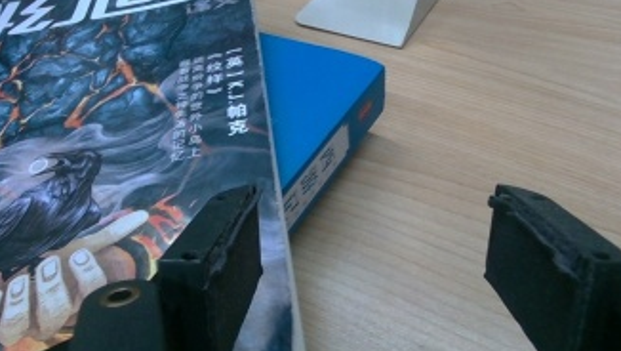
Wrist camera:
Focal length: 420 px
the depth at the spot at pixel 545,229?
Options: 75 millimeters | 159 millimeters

75 millimeters

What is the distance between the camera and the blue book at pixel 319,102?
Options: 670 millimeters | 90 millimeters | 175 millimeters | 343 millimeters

175 millimeters

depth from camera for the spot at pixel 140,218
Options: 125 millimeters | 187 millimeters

125 millimeters

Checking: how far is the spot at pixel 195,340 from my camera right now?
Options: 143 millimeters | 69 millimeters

69 millimeters

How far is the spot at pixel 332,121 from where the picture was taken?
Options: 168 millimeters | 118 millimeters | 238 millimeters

168 millimeters

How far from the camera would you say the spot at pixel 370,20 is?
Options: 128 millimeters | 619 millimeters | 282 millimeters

282 millimeters

